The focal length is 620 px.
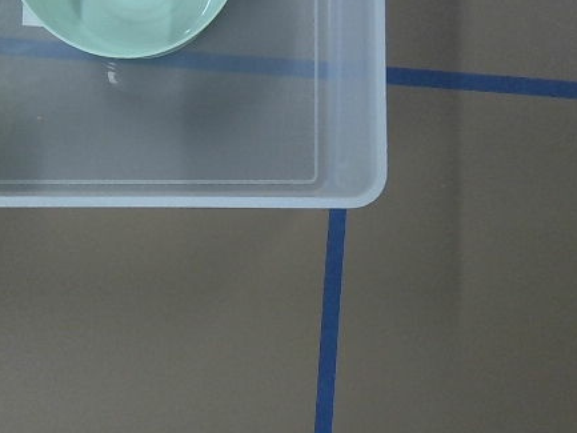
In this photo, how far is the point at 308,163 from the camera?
355 millimetres

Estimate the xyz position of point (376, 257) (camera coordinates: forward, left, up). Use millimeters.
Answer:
(358, -50, -24)

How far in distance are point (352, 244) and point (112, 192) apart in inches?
5.49

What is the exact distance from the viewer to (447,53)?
36.2cm

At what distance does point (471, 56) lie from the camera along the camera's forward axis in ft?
1.19

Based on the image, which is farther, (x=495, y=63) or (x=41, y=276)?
(x=495, y=63)

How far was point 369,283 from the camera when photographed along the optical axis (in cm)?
35.7

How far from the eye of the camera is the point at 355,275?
0.36 meters

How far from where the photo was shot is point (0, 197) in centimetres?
24.2

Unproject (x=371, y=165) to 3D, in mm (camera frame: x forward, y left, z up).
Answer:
(268, -35, 22)

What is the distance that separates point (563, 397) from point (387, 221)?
0.14m

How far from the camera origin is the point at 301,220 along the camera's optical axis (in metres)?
0.35

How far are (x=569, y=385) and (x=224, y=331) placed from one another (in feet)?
0.66

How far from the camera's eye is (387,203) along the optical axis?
0.36 meters

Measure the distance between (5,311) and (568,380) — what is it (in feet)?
1.06

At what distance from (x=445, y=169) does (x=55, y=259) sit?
0.747 feet

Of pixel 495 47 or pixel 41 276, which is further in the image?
pixel 495 47

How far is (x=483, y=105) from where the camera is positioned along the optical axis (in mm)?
363

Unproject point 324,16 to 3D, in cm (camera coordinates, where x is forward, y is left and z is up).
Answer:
(35.5, -2.0, 11.4)

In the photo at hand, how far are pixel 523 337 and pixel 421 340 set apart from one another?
0.06 metres
